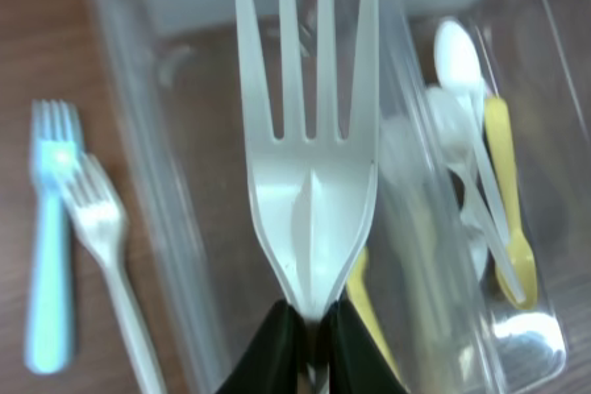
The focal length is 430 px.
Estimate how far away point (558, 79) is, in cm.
35.6
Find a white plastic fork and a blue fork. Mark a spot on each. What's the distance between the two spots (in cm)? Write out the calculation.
White plastic fork: at (317, 247), depth ≈ 9.5 cm
Blue fork: at (57, 132), depth ≈ 26.0 cm
Offset across the image ≈ 16.4 cm
Depth offset = 26.0 - 9.5 = 16.5 cm
Straight-line distance = sqrt(offset across the image^2 + depth offset^2) = sqrt(16.4^2 + 16.5^2) = 23.3 cm
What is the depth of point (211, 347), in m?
0.272
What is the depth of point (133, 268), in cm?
26.7
